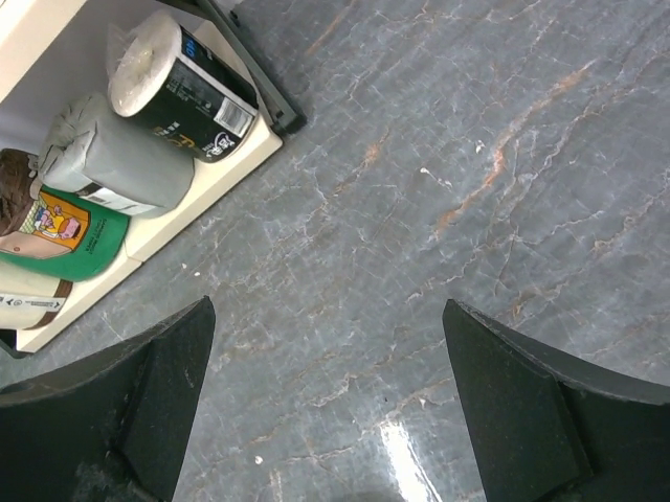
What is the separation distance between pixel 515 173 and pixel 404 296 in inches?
5.03

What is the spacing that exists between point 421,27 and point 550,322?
296 mm

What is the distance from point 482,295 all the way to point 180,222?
0.330 metres

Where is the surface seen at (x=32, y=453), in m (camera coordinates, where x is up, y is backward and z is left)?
(-0.030, -0.060, 0.044)

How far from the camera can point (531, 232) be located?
294 millimetres

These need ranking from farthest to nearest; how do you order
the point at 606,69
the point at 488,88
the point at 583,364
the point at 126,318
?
1. the point at 126,318
2. the point at 488,88
3. the point at 606,69
4. the point at 583,364

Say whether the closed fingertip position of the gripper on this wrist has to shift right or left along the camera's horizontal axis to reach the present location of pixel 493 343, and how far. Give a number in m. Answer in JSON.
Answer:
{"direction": "right", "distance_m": 0.043}

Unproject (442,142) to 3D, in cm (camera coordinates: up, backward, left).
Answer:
(9.3, -34.8, -9.3)

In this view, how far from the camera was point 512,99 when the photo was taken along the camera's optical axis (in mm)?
328

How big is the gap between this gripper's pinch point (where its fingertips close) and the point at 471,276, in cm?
19.0

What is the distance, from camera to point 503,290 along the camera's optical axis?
294mm

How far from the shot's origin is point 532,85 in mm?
323

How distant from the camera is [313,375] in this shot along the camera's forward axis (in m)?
0.349

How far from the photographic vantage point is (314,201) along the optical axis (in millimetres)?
398

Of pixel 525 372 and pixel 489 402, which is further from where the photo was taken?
pixel 489 402

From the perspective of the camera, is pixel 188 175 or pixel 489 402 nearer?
pixel 489 402

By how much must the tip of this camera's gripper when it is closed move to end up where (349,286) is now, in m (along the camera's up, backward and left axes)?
(-0.009, -0.206, -0.016)

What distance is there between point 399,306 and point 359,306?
0.035 metres

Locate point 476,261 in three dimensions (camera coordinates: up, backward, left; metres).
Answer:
(-0.007, -0.308, -0.108)

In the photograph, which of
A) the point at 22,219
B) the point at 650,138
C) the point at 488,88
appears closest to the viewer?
the point at 650,138

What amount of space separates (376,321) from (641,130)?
0.233 metres

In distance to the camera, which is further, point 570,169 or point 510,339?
point 570,169

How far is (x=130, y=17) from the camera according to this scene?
401 mm

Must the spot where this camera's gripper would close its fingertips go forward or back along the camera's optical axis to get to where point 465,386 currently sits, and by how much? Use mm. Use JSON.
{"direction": "back", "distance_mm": 23}

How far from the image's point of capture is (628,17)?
0.301 m

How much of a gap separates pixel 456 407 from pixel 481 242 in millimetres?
122

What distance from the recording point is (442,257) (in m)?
0.322
